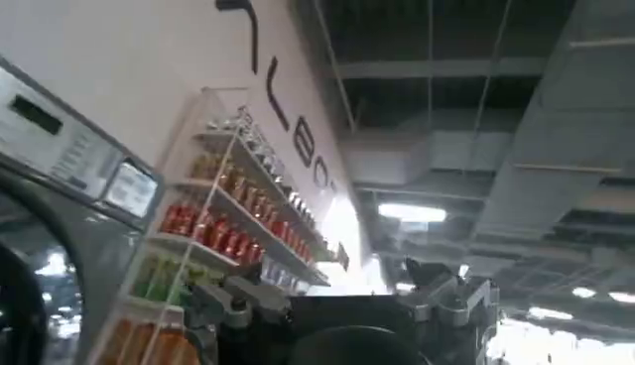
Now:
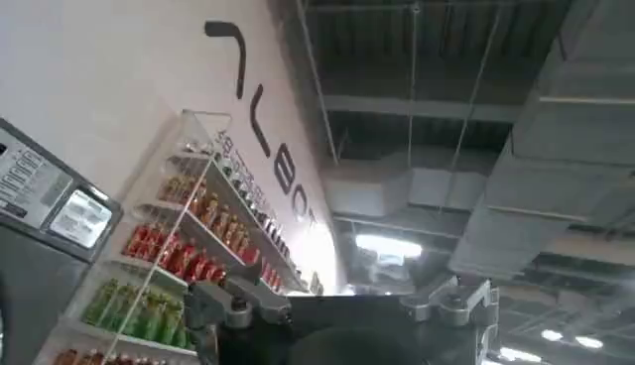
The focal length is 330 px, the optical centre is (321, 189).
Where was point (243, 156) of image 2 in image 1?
[263, 131]
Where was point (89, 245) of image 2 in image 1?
[140, 214]
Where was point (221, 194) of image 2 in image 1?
[247, 169]
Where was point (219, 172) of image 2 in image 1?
[244, 147]
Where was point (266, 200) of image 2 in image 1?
[288, 173]
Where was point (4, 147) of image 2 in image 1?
[60, 123]
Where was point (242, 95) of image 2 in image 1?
[257, 70]
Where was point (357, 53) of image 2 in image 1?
[370, 15]
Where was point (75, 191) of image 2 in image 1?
[124, 164]
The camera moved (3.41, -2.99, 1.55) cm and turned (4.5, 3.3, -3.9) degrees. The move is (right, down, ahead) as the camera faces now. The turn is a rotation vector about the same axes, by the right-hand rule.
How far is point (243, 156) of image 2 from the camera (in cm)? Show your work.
Same point in image 1: (263, 131)
Lens distortion: small
Corrected for the turn = (263, 131) rotated by (-4.5, -3.3, 3.9) degrees = (247, 152)
Shift in x = 247 − 243 = 4 px, too small to triangulate
Depth by eye ≈ 282.7 cm
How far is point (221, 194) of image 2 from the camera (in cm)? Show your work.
Same point in image 1: (247, 169)
Lens distortion: small
Corrected for the turn = (247, 169) rotated by (-4.5, -3.3, 3.9) degrees = (228, 189)
Shift in x = 228 − 221 = 7 px, too small to triangulate
Depth by eye ≈ 205.4 cm
